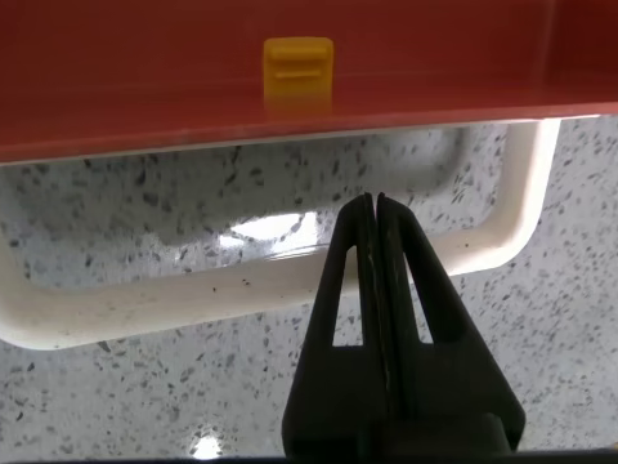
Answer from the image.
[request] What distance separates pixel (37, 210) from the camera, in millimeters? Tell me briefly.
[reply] The camera is 126 millimetres from pixel (37, 210).
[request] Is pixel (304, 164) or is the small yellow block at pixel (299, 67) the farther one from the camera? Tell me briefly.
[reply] I'd go with pixel (304, 164).
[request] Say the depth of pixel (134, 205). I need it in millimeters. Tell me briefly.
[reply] Somewhere near 131 millimetres.
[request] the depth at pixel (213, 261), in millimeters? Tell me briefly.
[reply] Close to 145 millimetres.
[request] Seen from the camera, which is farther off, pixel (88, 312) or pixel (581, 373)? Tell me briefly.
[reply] Pixel (581, 373), it's more distant.
